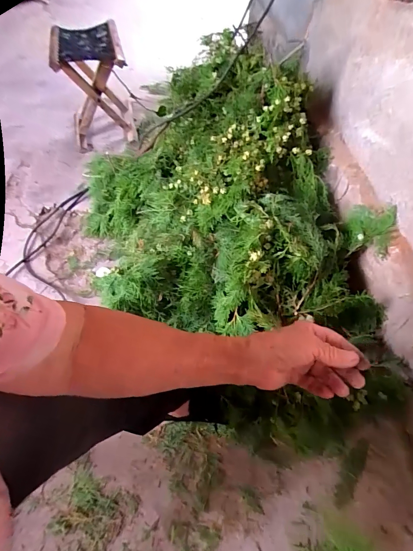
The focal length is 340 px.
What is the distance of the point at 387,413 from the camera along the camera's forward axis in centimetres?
72.4

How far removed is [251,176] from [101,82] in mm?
868

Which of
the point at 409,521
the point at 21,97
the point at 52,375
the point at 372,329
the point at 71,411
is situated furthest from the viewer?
the point at 21,97

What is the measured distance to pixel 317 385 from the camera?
1.265 ft

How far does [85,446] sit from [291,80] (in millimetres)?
959

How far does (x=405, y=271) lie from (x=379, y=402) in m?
0.291

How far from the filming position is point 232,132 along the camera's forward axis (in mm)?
900

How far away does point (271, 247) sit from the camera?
3.101 feet

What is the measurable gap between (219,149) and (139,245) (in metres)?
0.374

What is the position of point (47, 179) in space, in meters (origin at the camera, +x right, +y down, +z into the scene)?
(-0.574, -0.348, 1.220)

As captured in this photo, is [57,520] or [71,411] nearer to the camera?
[71,411]

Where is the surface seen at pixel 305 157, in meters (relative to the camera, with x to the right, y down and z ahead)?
(0.264, -0.313, 0.899)

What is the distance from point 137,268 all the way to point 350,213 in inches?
24.13

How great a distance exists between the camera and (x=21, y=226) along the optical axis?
1.096m

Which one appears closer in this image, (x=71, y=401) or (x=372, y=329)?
(x=71, y=401)

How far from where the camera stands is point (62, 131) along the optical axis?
1.466 m

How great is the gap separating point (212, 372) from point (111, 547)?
0.543 meters

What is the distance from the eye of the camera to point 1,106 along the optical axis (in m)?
1.417

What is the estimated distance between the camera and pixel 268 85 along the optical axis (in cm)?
88.3

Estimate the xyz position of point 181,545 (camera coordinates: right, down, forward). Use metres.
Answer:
(-0.047, 0.517, 0.645)

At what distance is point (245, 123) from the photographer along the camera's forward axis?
0.918 meters

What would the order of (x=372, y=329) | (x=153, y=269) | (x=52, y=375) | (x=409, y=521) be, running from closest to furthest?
1. (x=52, y=375)
2. (x=409, y=521)
3. (x=372, y=329)
4. (x=153, y=269)

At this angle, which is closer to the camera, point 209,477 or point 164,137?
point 209,477
